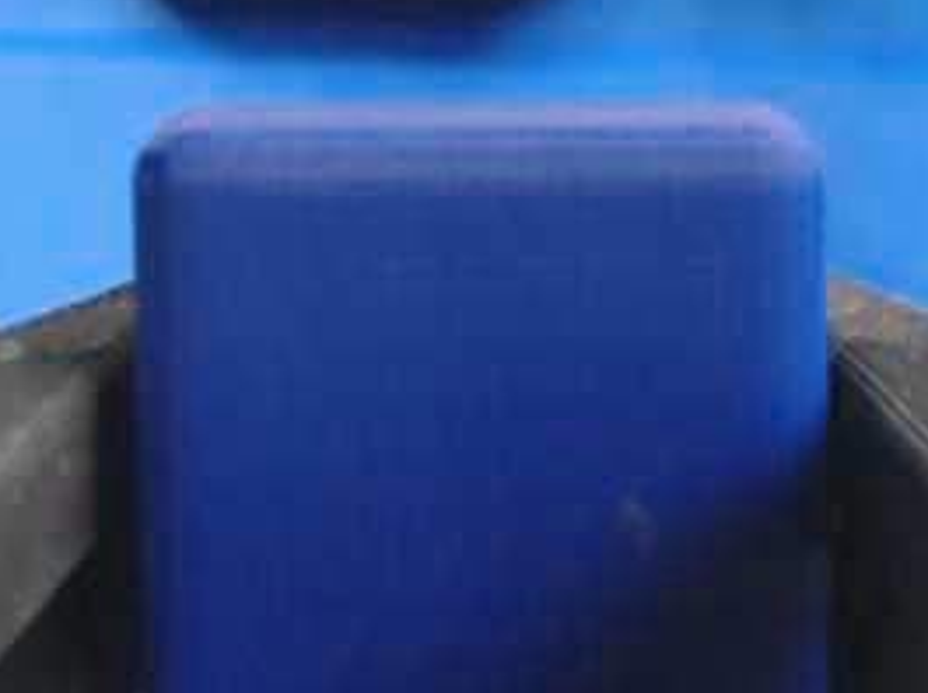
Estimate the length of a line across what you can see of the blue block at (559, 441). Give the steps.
Actual size ≈ 4.2 cm
Endpoints: (141, 445), (821, 439)
Size in pixels = √((821 - 141)² + (445 - 439)²) = 680 px
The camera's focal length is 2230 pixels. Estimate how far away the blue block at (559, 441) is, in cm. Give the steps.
Distance = focal length × actual size / size in pixels = 2230 × 4.2 / 680 = 13.8 cm
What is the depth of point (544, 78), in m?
0.611
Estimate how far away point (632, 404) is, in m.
0.137
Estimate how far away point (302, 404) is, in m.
0.137
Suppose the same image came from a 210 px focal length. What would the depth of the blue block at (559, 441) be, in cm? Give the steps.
Distance = focal length × actual size / size in pixels = 210 × 4.2 / 680 = 1.3 cm
